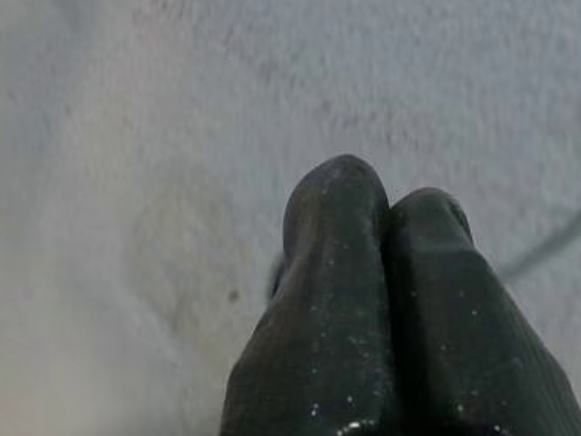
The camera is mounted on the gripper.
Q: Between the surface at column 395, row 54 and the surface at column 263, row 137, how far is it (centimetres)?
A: 4.9cm
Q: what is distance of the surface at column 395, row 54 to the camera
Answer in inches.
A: 6.4in
